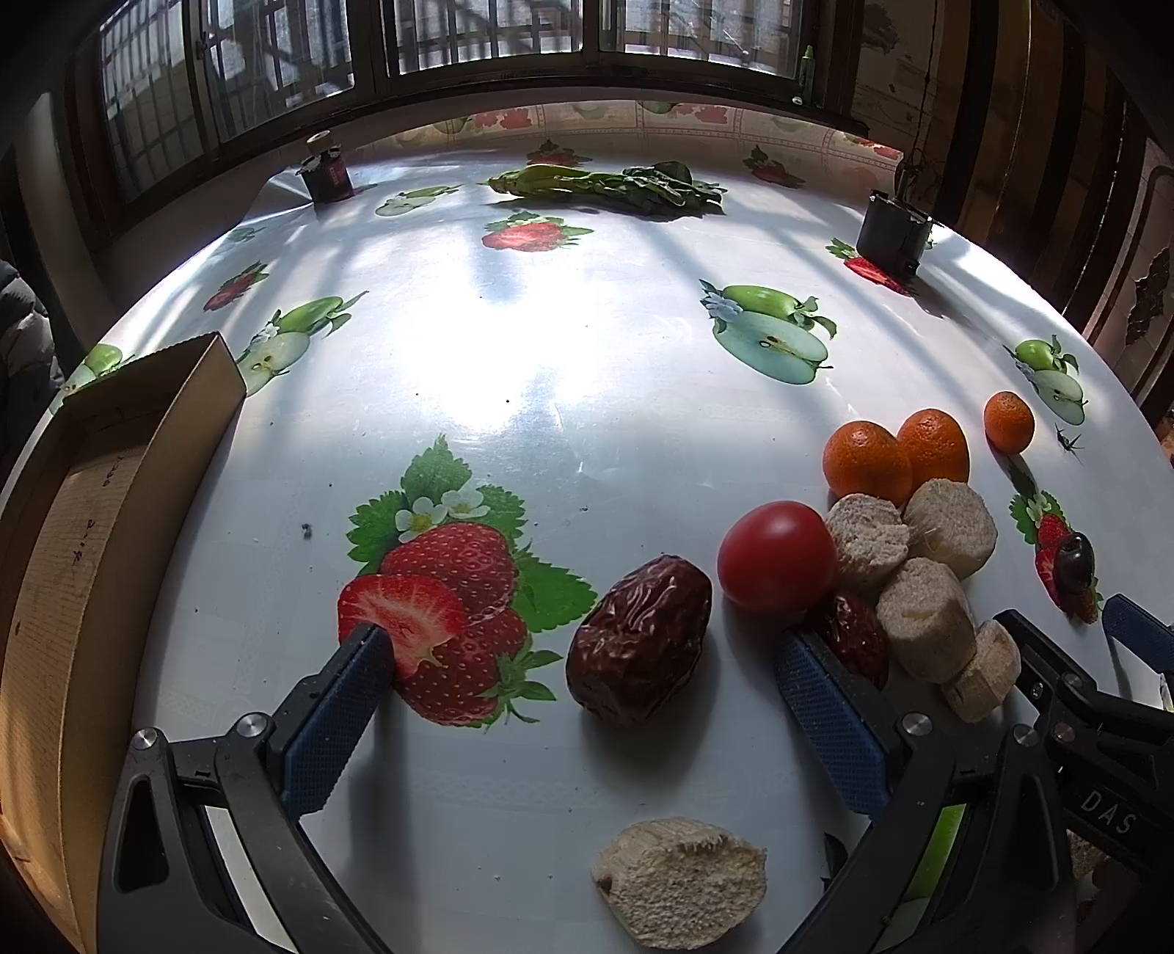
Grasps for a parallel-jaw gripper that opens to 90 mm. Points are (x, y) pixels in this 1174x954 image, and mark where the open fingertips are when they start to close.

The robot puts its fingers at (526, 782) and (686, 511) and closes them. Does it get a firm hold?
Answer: Yes

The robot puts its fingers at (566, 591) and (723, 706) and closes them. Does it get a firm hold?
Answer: Yes

